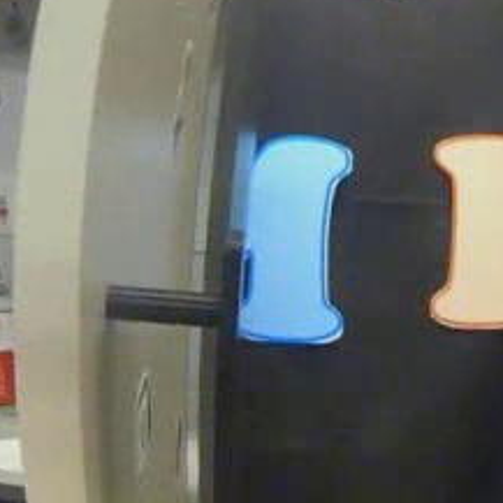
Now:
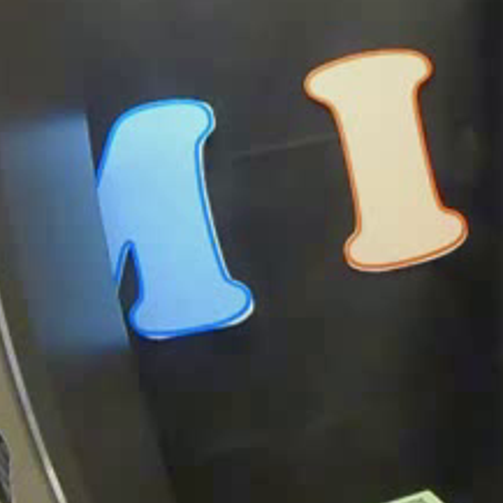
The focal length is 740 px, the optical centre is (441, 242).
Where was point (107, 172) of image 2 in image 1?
[252, 189]
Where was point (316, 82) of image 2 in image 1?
[444, 151]
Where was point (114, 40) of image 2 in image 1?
[285, 73]
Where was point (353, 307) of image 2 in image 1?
[424, 352]
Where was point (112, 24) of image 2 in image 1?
[286, 57]
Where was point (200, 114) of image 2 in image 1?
[340, 157]
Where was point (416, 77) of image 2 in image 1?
out of view
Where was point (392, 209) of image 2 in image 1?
[481, 277]
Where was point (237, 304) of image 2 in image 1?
[328, 328]
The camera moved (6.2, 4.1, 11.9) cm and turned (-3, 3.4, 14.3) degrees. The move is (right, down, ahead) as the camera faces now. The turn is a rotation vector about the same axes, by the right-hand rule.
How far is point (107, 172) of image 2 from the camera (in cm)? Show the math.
Same point in image 1: (252, 189)
Lens distortion: too large to triangulate
Depth by eye ≈ 77.9 cm
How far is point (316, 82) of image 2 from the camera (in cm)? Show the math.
Same point in image 1: (444, 151)
Lens distortion: too large to triangulate
Depth by eye ≈ 89.0 cm
